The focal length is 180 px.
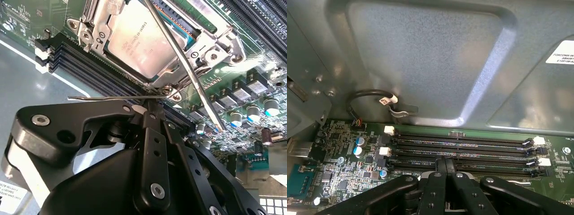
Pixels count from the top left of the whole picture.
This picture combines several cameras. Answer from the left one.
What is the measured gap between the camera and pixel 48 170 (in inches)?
2.59

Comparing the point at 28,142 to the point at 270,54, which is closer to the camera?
the point at 28,142

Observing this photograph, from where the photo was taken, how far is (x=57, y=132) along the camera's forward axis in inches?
2.82

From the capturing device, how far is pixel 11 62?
0.509ft

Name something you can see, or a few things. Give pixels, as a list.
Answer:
- thin lever (116, 97)

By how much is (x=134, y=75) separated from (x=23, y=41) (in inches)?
4.25

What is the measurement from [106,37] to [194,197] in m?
0.101

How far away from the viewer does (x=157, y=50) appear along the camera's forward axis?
10.9cm

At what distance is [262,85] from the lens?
0.342 feet

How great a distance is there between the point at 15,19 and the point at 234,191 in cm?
19.2

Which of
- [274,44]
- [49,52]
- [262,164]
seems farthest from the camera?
[262,164]

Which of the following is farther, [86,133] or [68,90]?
[68,90]

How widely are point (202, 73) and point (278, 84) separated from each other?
45 millimetres

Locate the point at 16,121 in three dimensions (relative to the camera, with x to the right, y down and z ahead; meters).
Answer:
(-0.049, 0.005, 0.067)

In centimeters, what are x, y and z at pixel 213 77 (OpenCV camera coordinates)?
(4.7, -2.0, 11.8)

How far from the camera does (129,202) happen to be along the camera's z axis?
6.2cm

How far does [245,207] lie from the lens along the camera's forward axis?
0.082m

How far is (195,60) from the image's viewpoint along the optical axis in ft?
0.350
